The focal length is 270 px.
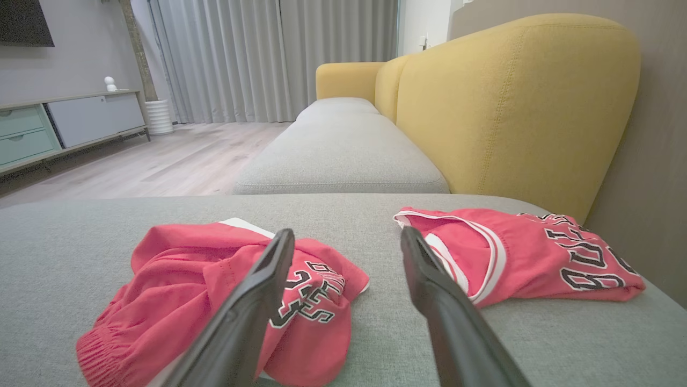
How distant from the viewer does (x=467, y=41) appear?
700mm

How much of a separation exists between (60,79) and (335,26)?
2814 millimetres

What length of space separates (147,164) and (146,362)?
7.775 ft

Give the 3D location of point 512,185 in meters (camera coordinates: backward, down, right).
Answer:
(-0.584, -0.065, 0.377)

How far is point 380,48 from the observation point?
3341 millimetres

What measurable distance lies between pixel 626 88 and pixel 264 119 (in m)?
3.798

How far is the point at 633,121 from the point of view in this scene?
51.7 cm

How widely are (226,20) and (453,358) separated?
164.99 inches

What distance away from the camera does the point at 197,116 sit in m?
3.684

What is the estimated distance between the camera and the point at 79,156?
229.1cm

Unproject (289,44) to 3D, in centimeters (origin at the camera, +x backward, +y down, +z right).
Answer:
(-330.7, -215.8, -68.6)

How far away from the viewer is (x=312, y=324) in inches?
6.70

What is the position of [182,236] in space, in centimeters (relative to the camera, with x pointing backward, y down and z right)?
(-23.8, 1.9, -14.6)

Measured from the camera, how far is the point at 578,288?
23.7cm

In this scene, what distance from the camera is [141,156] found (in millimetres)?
2246

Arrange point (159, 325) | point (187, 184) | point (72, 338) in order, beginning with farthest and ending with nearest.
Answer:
point (187, 184) → point (72, 338) → point (159, 325)

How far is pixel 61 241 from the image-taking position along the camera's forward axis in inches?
13.11

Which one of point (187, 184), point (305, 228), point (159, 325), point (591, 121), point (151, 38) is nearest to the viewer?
point (159, 325)

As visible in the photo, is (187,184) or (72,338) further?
(187,184)

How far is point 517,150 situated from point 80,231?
2.538ft

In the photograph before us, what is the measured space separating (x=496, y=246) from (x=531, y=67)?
444mm

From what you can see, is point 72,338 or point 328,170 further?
point 328,170

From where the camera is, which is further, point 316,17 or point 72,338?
point 316,17
